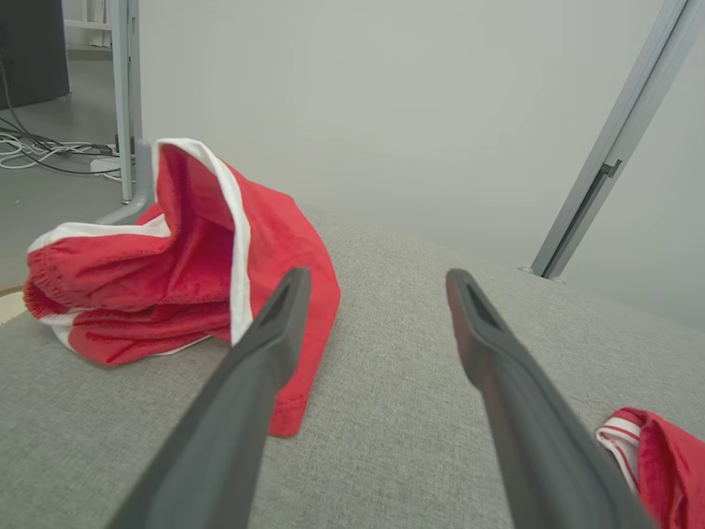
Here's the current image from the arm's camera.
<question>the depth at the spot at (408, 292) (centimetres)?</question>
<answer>35.1 centimetres</answer>
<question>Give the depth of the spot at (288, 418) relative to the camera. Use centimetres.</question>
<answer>21.1 centimetres</answer>
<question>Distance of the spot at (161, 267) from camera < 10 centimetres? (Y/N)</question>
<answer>N</answer>
